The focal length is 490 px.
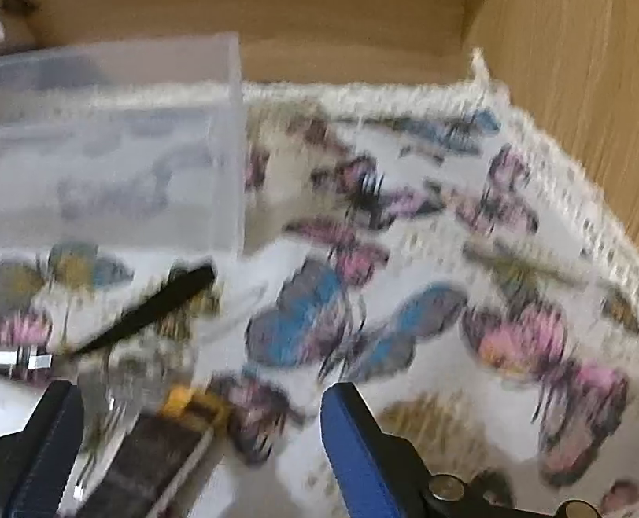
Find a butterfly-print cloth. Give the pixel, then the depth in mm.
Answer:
(487, 303), 204 mm

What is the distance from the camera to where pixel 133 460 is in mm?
138

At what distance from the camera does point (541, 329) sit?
202 millimetres

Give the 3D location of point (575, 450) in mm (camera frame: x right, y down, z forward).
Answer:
(107, 72, 164)

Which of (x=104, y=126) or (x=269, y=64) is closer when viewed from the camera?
(x=104, y=126)

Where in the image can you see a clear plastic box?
[54,163]

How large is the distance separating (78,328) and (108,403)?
44 mm

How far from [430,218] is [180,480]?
20.3 cm

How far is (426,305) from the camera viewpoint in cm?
20.0

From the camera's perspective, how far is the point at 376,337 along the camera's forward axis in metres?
0.20

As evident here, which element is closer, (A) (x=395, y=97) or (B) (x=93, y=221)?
(B) (x=93, y=221)

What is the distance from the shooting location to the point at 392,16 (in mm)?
435

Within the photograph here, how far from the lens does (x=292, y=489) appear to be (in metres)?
0.15

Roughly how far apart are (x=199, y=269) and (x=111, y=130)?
0.08 meters

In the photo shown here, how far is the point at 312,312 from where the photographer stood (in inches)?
8.42

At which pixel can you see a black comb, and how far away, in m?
[156, 303], 0.206 m

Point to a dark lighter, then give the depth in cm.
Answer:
(142,484), 13.1 cm

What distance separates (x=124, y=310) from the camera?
0.20 metres

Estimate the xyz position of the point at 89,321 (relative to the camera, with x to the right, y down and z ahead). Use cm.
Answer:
(-9.9, 2.7, 19.3)

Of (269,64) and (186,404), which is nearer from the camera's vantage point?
(186,404)

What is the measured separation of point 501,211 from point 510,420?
0.538ft
